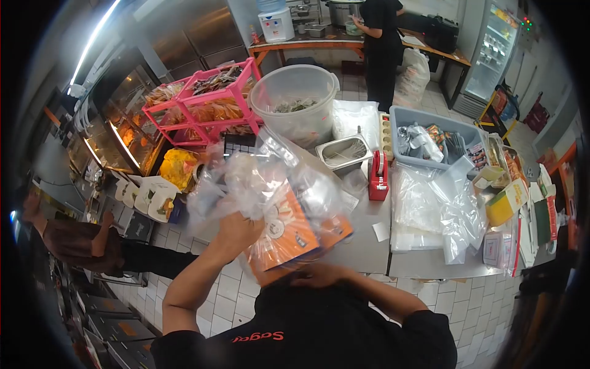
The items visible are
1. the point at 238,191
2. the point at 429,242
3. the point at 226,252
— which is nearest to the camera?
the point at 238,191

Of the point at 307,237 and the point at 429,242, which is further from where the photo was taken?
the point at 429,242

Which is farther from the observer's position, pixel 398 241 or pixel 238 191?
pixel 398 241

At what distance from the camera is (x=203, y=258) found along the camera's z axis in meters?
0.28

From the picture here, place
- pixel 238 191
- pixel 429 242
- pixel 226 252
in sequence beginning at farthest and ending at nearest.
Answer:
1. pixel 429 242
2. pixel 226 252
3. pixel 238 191

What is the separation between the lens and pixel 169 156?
78.7 cm

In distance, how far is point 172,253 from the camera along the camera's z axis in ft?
5.35

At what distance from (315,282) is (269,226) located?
0.746ft

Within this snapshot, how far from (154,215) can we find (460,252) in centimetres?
136.8

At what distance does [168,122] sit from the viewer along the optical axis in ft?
2.78

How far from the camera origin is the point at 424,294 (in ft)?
3.37

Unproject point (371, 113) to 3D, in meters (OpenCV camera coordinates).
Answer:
(0.318, -0.299, 0.768)

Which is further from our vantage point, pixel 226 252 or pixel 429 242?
pixel 429 242

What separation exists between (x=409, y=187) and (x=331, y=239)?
384 mm

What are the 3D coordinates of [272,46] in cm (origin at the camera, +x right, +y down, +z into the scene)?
(-26.7, -128.8, 148.2)

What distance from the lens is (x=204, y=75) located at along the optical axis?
61.5cm

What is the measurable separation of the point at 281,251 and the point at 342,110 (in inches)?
27.91

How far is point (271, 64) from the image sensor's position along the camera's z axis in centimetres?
204.2

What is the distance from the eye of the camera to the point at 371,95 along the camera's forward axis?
1683 mm

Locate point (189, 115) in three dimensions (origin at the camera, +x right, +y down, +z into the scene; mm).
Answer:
(-461, -274, 661)

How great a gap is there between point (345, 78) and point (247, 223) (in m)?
2.52

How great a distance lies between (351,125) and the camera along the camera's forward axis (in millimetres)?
775

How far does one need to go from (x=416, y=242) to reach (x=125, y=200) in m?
1.60
